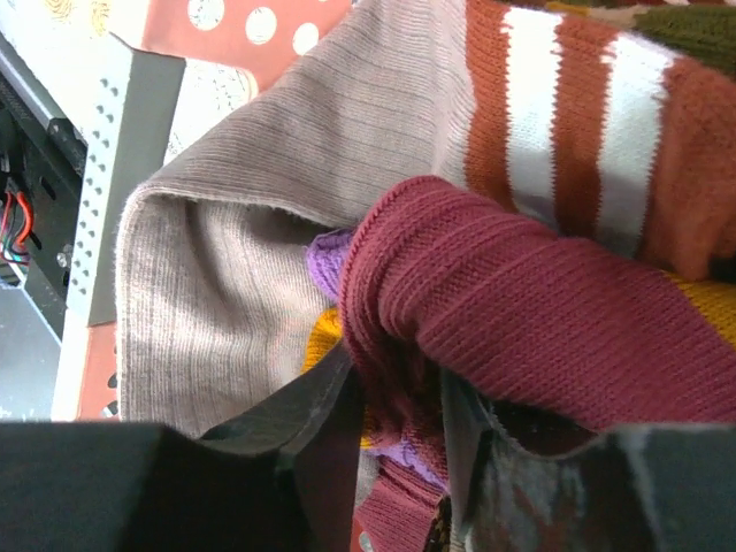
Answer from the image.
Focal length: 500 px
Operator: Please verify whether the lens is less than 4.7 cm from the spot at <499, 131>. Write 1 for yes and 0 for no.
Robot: 0
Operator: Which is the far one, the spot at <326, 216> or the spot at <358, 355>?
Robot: the spot at <326, 216>
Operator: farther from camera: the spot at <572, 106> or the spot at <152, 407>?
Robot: the spot at <152, 407>
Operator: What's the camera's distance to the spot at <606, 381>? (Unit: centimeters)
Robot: 7.7 cm
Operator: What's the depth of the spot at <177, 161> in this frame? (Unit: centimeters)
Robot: 12.3 cm
